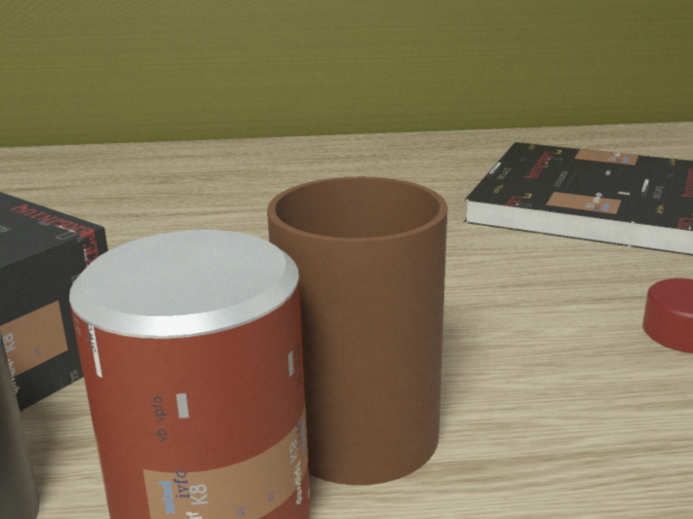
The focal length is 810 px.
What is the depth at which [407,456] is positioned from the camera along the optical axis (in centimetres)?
33.3

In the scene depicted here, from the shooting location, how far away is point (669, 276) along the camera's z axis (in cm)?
50.3

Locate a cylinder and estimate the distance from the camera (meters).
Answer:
(690,315), 0.411 meters

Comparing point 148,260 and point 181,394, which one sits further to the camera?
point 148,260

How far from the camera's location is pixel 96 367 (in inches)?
9.90

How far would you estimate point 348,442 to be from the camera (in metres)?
0.324

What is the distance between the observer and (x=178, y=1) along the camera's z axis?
2.475ft

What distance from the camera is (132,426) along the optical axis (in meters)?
0.253

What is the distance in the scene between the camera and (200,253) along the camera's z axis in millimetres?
278

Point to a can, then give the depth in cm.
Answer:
(197, 394), 24.5 cm

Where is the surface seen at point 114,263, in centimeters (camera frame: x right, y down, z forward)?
(-7.7, 0.1, 27.2)

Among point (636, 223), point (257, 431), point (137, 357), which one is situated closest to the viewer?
point (137, 357)

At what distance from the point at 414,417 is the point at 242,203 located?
0.343 m

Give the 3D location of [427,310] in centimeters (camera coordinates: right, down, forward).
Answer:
(3.1, 2.0, 31.1)

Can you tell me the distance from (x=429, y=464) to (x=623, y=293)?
203 millimetres

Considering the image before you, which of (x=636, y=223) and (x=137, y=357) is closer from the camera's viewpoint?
(x=137, y=357)

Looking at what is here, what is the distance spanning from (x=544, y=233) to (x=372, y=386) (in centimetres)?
29.2

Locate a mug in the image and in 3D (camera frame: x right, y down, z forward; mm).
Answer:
(367, 321), at (8, 23, 300)

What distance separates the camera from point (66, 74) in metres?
0.774

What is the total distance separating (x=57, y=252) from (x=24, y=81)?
18.08 inches
